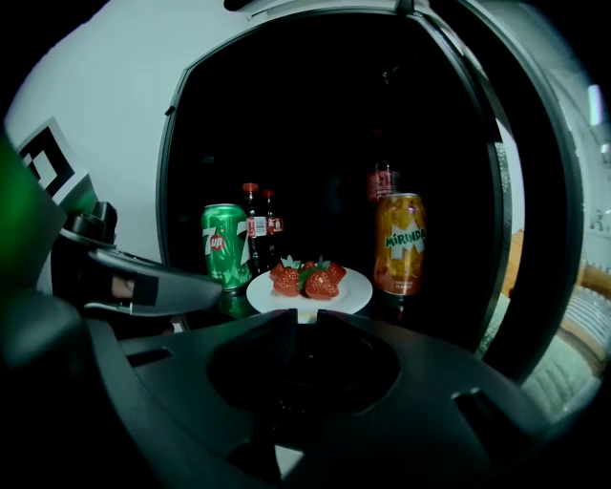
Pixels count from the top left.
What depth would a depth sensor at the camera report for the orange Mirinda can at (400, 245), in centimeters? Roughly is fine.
~14 centimeters
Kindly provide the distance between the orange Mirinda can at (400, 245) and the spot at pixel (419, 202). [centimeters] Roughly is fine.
~5 centimeters
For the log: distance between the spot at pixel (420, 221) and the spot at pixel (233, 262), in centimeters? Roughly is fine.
~22 centimeters
